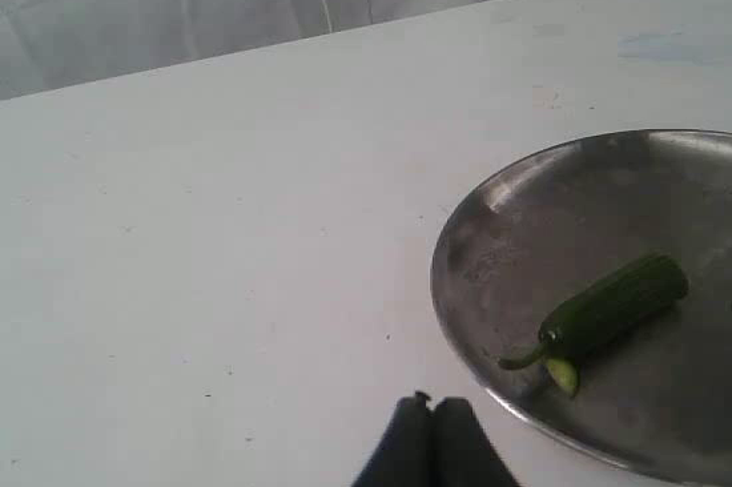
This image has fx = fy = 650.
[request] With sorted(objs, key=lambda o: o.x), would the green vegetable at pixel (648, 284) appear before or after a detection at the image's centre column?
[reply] After.
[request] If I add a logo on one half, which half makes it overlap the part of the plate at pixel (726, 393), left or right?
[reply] Right.
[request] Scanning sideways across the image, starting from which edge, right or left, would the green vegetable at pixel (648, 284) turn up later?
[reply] Left.
